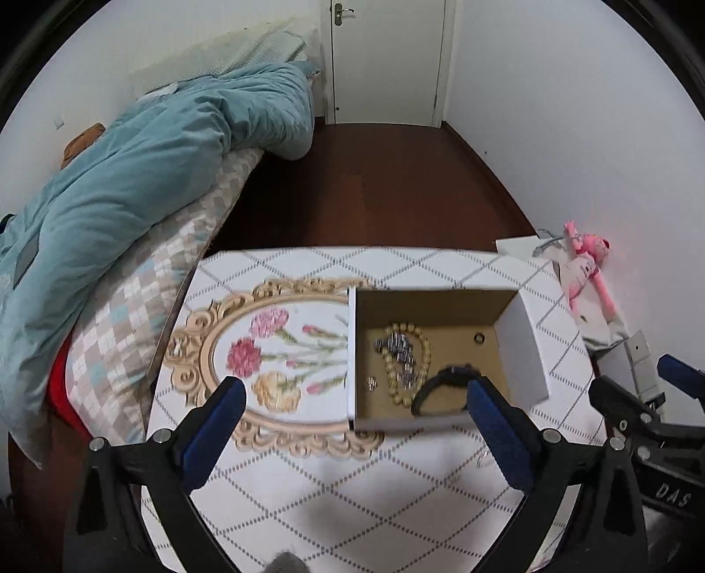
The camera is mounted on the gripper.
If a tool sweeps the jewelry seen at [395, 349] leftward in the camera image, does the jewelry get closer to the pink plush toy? No
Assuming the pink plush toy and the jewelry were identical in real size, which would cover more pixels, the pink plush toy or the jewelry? The jewelry
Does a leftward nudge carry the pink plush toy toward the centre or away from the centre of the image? Toward the centre
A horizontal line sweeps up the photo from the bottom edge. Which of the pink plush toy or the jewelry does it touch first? The jewelry
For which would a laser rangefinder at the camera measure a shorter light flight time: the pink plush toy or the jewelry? The jewelry
